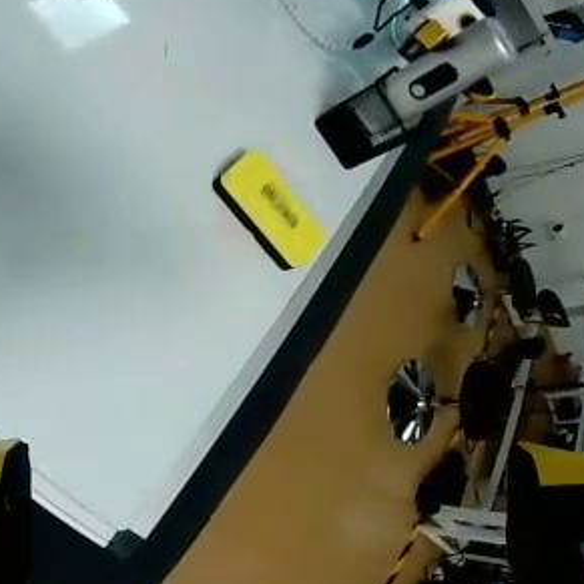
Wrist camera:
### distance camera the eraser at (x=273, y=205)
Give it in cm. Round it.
37 cm

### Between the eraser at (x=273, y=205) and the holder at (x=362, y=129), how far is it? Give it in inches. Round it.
6 in

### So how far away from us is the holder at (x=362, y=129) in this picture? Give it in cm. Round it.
45 cm

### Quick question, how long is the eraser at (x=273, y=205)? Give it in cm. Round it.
12 cm

